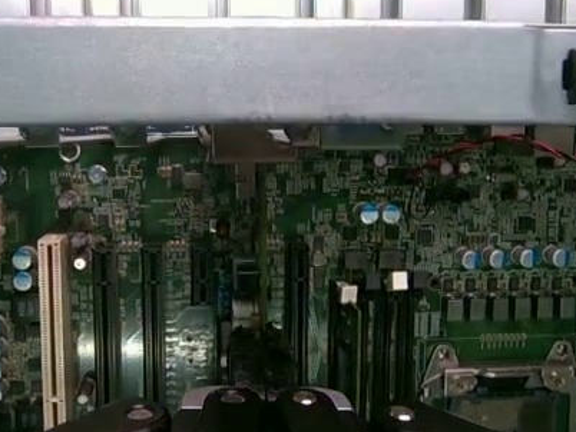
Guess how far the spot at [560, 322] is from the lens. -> Approx. 10.7 in.
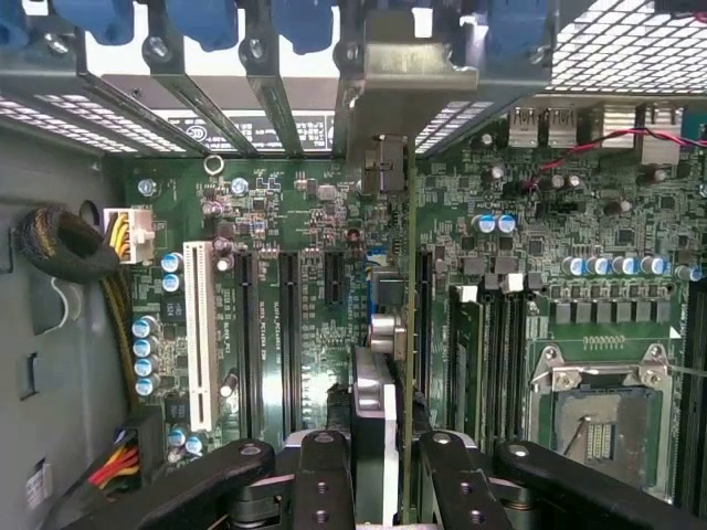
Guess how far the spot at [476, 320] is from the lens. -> Approx. 7.2 in.
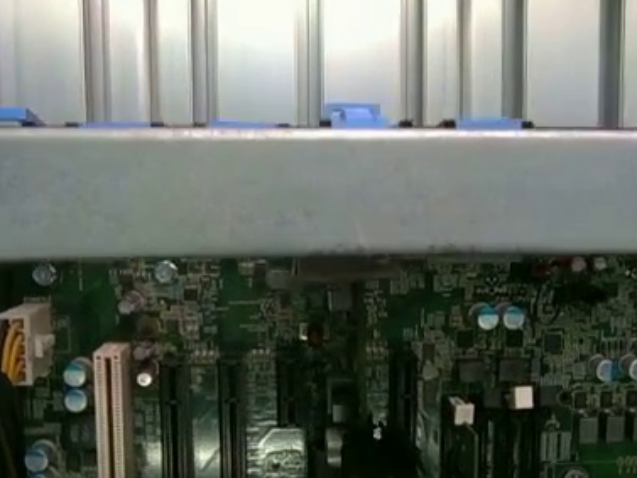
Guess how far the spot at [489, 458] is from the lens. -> Approx. 9.6 in.
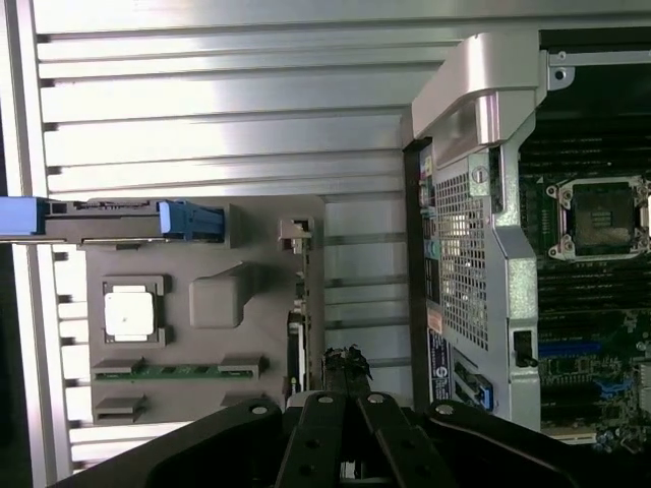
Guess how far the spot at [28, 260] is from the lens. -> Approx. 14.6 in.
